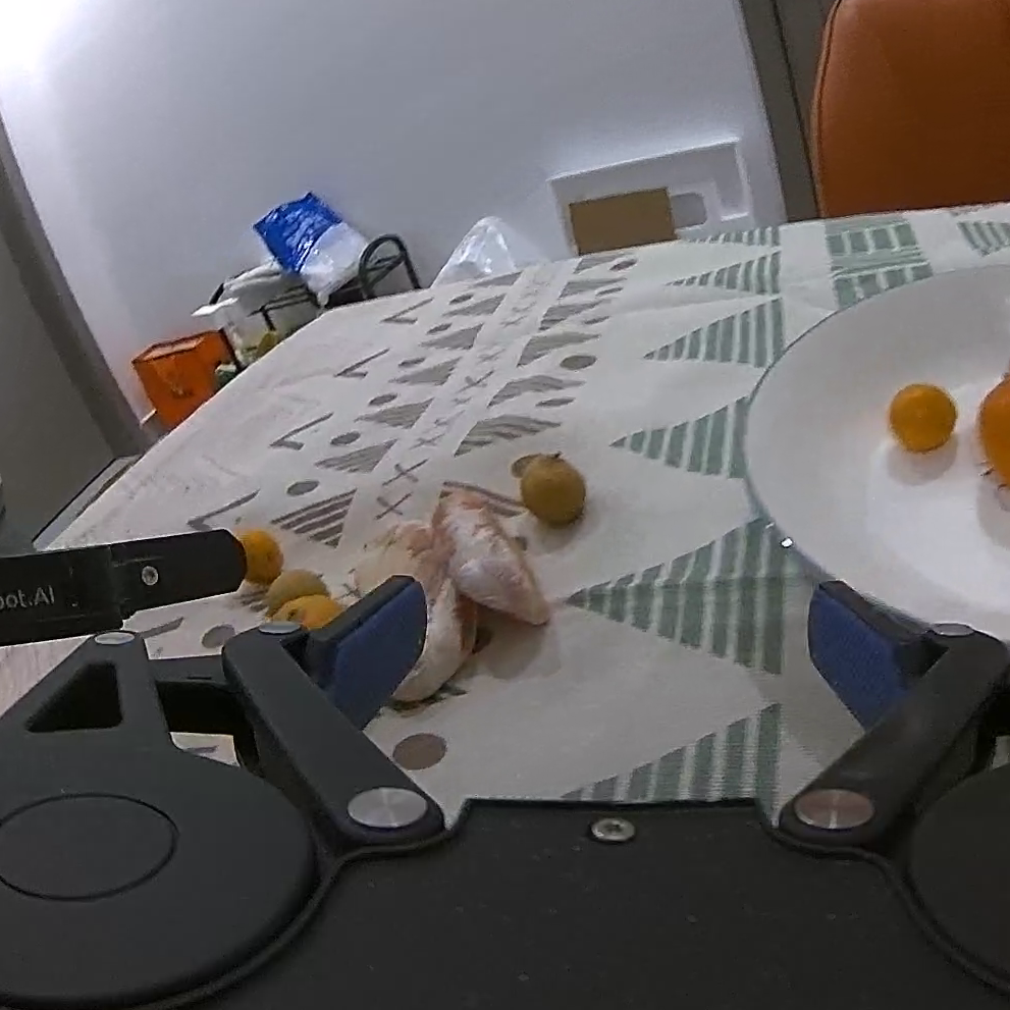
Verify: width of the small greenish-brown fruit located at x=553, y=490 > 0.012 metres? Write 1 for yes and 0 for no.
1
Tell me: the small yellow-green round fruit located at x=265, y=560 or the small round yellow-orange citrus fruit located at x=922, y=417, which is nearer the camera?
The small round yellow-orange citrus fruit
